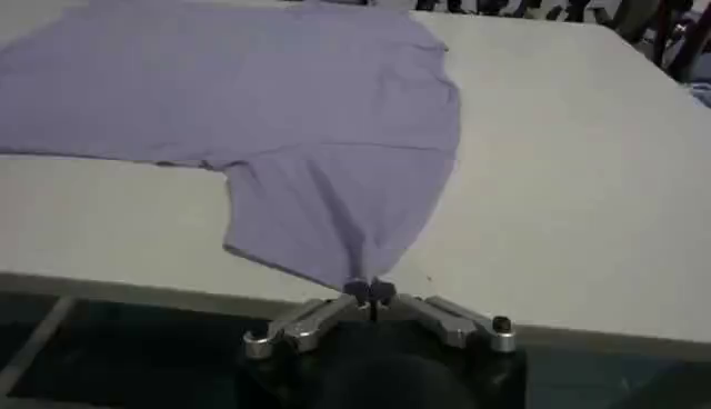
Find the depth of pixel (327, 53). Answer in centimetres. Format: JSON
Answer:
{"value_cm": 46.3}
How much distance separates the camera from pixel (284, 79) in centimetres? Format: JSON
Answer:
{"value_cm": 40.9}
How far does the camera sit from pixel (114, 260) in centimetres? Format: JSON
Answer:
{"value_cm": 23.6}
